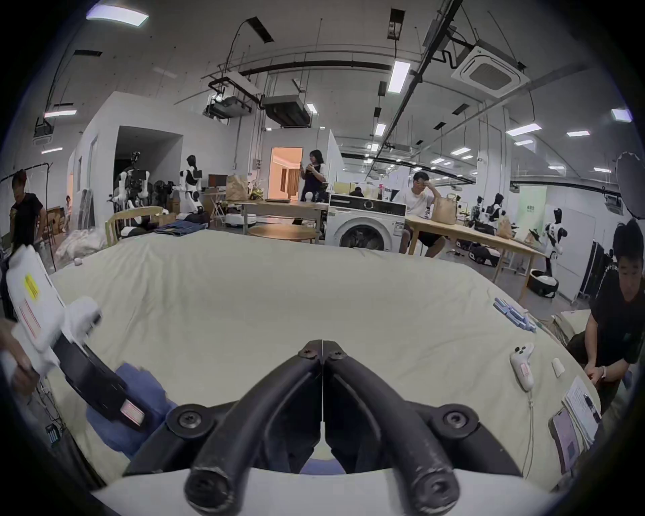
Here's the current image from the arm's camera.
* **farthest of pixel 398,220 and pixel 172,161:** pixel 172,161
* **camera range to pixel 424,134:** 6.42 meters
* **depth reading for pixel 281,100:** 3.89 meters
